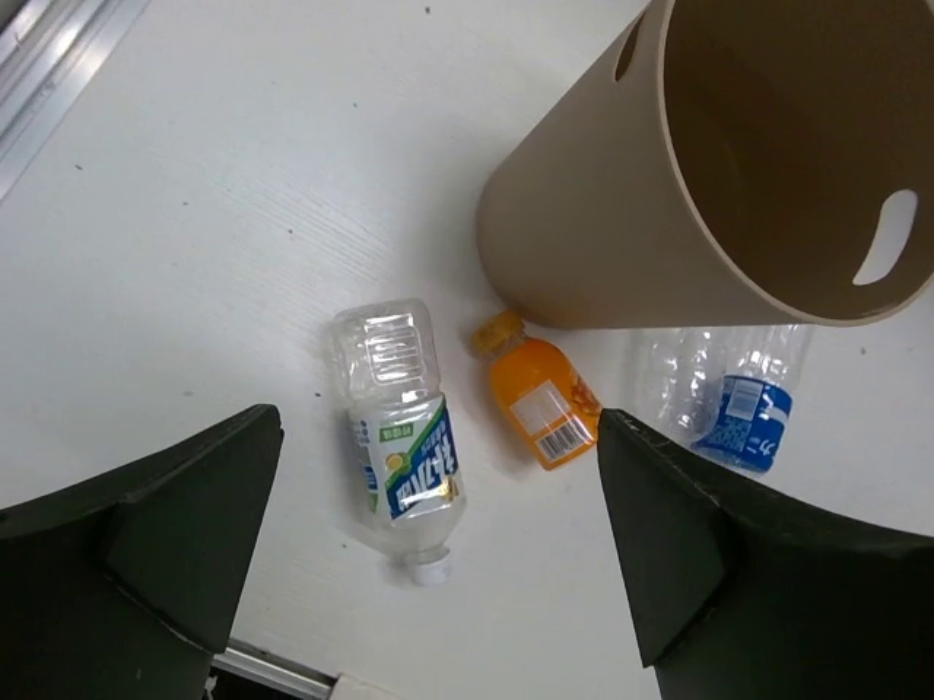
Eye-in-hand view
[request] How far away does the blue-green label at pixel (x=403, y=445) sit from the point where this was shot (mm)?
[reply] 370 millimetres
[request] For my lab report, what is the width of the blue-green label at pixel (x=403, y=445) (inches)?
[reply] 2.4 inches
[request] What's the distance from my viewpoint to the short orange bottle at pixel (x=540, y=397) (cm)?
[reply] 41.0 centimetres
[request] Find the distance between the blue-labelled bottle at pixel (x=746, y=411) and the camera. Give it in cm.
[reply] 48.0 centimetres
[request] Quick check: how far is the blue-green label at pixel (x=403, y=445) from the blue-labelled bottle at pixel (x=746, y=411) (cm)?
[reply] 30.0 centimetres
